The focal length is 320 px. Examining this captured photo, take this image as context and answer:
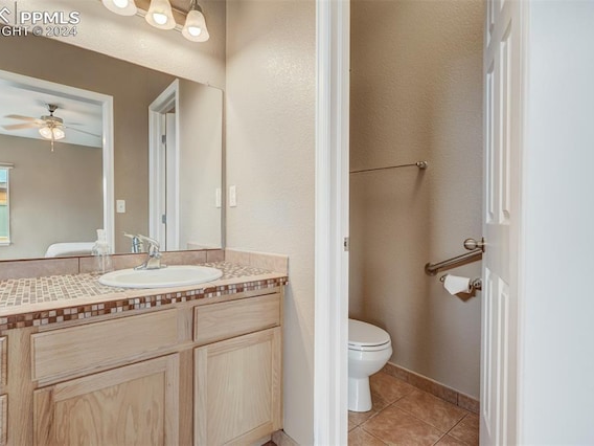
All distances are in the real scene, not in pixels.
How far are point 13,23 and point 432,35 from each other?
2025 millimetres

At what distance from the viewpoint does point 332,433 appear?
124 centimetres

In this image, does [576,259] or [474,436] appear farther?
[474,436]

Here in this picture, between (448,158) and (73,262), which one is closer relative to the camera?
(73,262)

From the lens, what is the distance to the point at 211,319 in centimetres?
117

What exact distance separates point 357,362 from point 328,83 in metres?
1.30

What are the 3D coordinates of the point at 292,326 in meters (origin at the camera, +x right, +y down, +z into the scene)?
(-0.02, 0.45, 1.37)

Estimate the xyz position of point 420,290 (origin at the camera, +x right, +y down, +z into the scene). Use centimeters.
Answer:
(74, 41, 194)

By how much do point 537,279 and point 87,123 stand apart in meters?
1.73

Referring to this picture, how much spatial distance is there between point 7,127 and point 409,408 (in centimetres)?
229

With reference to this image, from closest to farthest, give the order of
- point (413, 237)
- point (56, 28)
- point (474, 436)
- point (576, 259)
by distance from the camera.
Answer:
point (576, 259) → point (56, 28) → point (474, 436) → point (413, 237)

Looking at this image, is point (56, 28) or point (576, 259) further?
point (56, 28)

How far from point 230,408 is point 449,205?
4.89 ft

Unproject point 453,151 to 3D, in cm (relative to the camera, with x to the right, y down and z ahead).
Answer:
(85, -39, 177)

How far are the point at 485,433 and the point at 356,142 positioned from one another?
1728mm

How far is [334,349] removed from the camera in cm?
124

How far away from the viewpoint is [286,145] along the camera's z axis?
4.60 feet

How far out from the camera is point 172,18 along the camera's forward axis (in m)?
1.51

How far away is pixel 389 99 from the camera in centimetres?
205

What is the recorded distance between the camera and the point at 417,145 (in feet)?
6.31

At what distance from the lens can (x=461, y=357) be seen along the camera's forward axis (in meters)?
1.76

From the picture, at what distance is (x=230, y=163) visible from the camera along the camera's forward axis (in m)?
1.74

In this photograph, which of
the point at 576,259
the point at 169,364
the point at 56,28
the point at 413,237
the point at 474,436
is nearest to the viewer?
the point at 576,259
